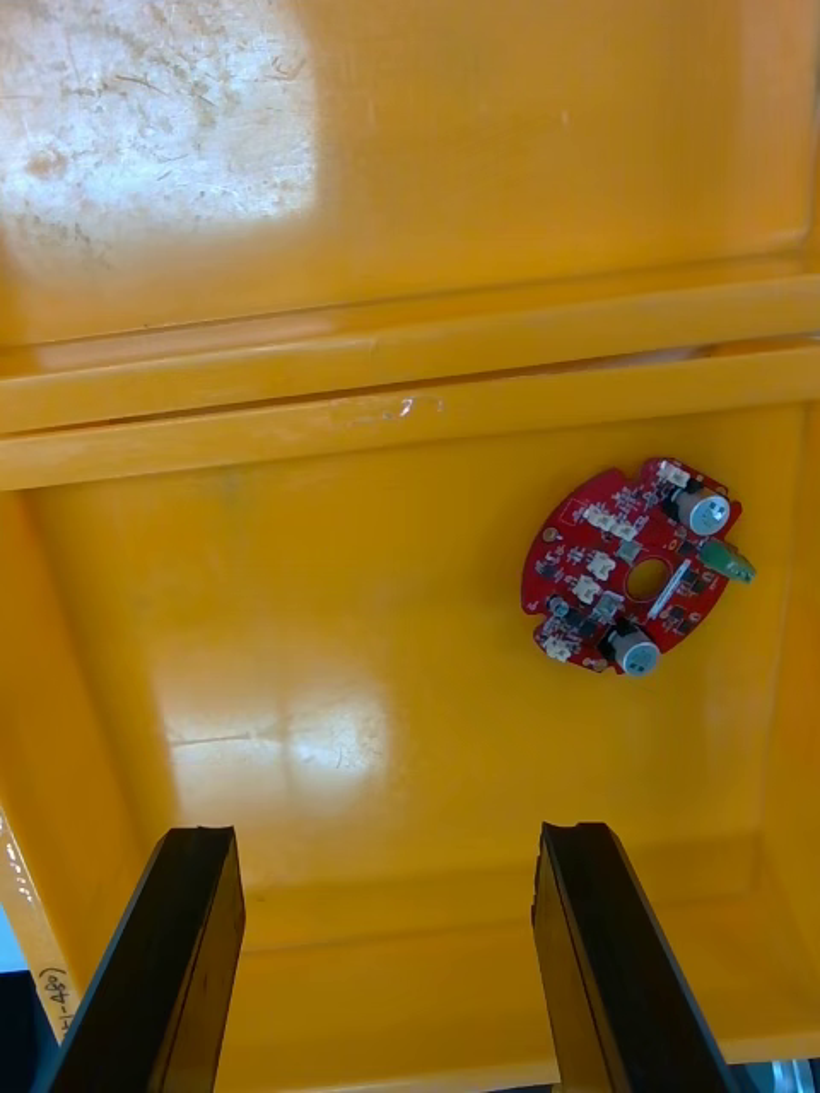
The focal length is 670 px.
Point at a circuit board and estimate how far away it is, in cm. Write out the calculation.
Pixel: (585, 567)
Edge pixels: (544, 649), (713, 480)
Span in the image = sqrt((713 - 544)^2 + (649 - 480)^2) = 239 px
True span: about 9.2 cm
Distance from the camera = focal length * true span / span in the image = 670 * 9.2 / 239 = 25.8 cm
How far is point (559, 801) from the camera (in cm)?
31.5
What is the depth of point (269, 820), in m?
0.312
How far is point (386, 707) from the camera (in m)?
0.293
